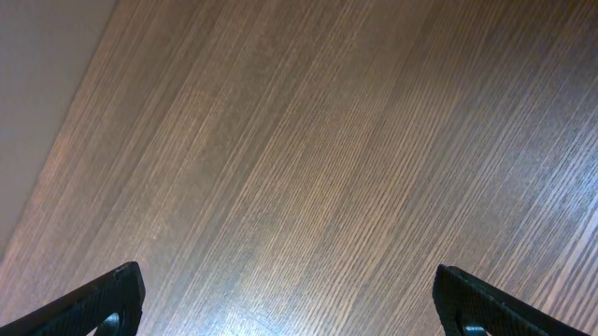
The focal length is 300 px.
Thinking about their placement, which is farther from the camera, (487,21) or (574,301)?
(487,21)

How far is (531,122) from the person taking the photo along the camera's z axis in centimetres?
24.2

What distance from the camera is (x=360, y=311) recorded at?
259 millimetres

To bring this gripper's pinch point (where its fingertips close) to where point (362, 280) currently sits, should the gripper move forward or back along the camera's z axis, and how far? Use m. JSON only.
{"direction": "forward", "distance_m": 0.167}

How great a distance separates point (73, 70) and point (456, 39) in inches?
16.28

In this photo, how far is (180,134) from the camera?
323 millimetres

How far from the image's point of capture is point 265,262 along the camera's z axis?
28.5 centimetres

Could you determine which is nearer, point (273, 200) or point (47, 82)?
point (273, 200)

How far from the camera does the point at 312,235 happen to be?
0.277m

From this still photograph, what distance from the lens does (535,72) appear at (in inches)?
9.66

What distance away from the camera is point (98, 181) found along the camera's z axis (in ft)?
1.129

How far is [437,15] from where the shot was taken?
27.0 cm

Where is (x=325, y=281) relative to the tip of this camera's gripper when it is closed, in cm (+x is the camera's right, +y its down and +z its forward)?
(2.6, 6.7, 17.4)

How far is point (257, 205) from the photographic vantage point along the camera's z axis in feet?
0.962

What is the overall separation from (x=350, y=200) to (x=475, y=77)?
0.149 metres

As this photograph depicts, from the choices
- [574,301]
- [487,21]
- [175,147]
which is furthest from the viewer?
[175,147]

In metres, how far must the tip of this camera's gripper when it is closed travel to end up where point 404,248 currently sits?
0.188

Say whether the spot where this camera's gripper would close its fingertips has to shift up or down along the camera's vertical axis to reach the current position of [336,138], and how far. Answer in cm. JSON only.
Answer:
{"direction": "up", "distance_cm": 6.1}

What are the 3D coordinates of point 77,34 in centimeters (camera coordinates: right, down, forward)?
(-24.9, -15.1, 34.1)

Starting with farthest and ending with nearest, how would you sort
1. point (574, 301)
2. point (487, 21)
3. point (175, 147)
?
point (175, 147) > point (487, 21) > point (574, 301)

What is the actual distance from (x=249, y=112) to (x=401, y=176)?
0.521ft

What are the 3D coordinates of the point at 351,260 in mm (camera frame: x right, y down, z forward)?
(49, 83, 265)

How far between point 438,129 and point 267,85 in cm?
16.5

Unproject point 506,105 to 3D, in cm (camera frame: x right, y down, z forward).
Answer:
(17.4, -5.1, 24.8)

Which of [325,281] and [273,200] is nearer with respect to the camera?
[325,281]

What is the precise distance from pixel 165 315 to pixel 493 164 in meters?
0.336

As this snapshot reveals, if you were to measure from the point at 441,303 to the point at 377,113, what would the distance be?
0.205 m
